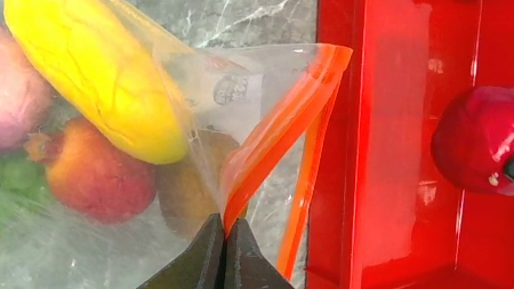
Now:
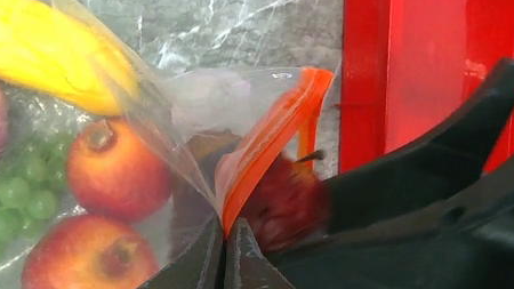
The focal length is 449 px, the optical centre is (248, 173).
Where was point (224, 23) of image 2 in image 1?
[201, 35]
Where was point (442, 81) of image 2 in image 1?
[408, 91]
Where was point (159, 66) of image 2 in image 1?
hidden
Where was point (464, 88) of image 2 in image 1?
[427, 97]
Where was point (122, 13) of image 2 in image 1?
hidden
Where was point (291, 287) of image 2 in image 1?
on the gripper
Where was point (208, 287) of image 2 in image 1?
on the gripper
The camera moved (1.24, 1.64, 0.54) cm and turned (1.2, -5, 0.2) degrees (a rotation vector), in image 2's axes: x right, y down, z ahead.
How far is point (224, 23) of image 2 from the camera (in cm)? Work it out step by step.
Match in image 1: (201, 35)
Lens distortion: small
With the camera's turn undone = (201, 35) rotated by (-1.2, 5, -0.2) degrees = (240, 46)
Disparity in y = 46 - 23 = 23 px
Pixels from centre = 46 - 173 = -127 px
Depth = (focal length * move down - pixels from centre * move ahead) / disparity = (449 * 1.64 - (-127) * 0.54) / 23 = (736.36 - (-68.58)) / 23 = 804.94 / 23 = 35.0 cm
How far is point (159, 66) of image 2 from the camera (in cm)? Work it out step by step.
Match in image 1: hidden, so can't triangulate
Depth by eye ~ 32.6 cm
